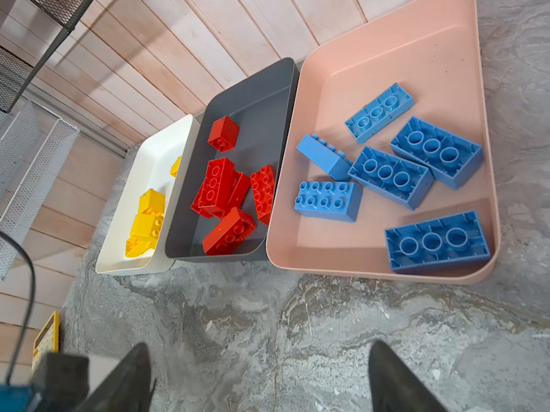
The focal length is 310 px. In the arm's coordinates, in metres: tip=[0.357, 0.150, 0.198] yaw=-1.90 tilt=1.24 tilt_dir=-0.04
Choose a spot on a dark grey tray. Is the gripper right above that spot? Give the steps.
Dark grey tray: at (256, 103)
Where the gripper would land: (429, 400)
Error right in the picture ≈ -0.134 m
Error up in the picture ≈ 0.391 m
Picture right, in the arm's axes = (cos(yaw), sin(yaw)) = (cos(-1.90), sin(-1.90)) = (-0.323, -0.946)
Picture up, in the arm's axes = (-sin(yaw), cos(yaw)) = (0.946, -0.323)
Move = error right · picture right + error up · picture up = -0.134 · (-0.323, -0.946) + 0.391 · (0.946, -0.323) = (0.413, 0.000) m
Goal = tip + move = (0.357, 0.150) + (0.413, 0.000) = (0.770, 0.150) m
Distance to move = √(0.413² + 0.000²) = 0.413 m
Lined up (within 0.02 m)? 0.413 ≥ 0.02, so no
